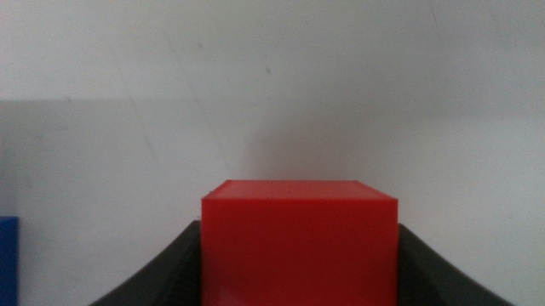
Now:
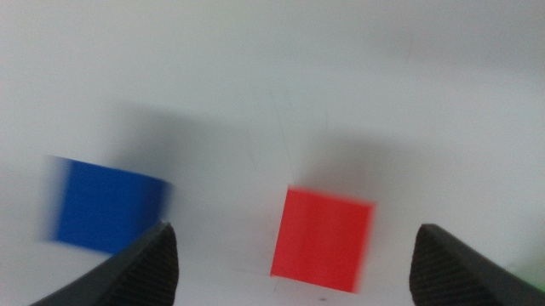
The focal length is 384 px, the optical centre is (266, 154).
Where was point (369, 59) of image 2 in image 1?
out of view
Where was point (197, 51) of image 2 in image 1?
out of view
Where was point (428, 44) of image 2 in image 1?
out of view
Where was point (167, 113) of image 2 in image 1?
[13, 94]
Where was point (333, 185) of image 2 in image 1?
[307, 168]
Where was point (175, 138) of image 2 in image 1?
[37, 135]
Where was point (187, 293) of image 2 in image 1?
out of view
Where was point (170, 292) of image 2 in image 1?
on the gripper
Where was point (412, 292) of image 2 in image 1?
on the gripper
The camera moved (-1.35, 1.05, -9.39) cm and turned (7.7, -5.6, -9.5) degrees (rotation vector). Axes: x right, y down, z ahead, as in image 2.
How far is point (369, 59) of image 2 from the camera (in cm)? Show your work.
Same point in image 1: out of view, so can't triangulate
Depth ≈ 25.4 cm
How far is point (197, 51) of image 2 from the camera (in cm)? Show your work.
Same point in image 1: out of view, so can't triangulate
Depth ≈ 25.8 cm
